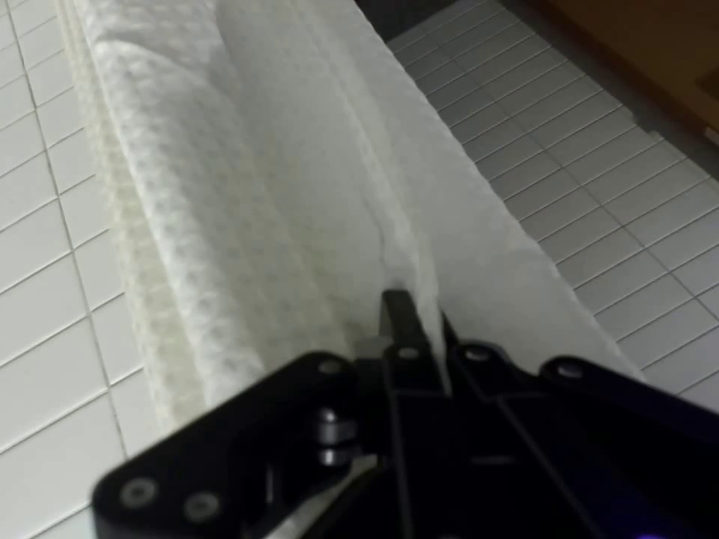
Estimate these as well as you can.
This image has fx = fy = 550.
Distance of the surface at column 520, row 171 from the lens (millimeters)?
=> The surface at column 520, row 171 sits about 1613mm away.
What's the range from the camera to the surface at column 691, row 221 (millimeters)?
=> I'd say 1433mm.
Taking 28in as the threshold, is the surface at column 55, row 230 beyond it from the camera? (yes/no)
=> No.
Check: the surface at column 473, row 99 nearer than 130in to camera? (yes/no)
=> Yes.
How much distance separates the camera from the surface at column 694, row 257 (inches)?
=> Its depth is about 54.6in.
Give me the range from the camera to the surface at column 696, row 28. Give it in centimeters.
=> Maybe 153.1cm.
